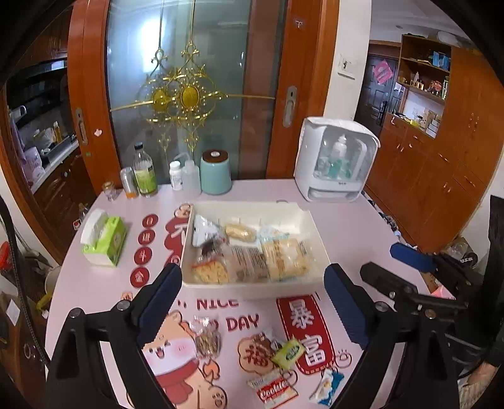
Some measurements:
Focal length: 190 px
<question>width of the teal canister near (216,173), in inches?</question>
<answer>4.1 inches</answer>
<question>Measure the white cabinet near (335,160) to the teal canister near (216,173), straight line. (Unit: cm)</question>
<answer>40.6 centimeters</answer>
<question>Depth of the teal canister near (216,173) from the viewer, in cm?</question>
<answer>61.9 centimeters</answer>
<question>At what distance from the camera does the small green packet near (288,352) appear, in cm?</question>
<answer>29.8 centimeters</answer>
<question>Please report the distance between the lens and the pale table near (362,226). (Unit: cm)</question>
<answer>61.4 centimeters</answer>
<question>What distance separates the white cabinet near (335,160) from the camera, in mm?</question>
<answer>603 millimeters</answer>
